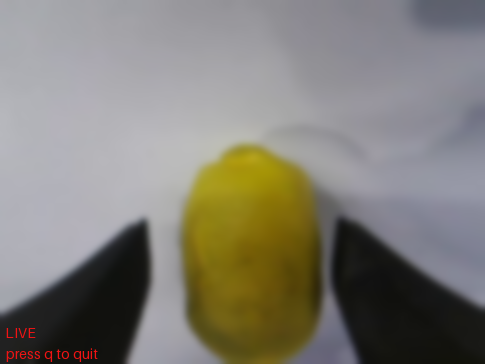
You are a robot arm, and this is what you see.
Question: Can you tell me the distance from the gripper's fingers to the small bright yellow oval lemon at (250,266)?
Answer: The small bright yellow oval lemon at (250,266) sits 26 mm from the gripper's fingertips.

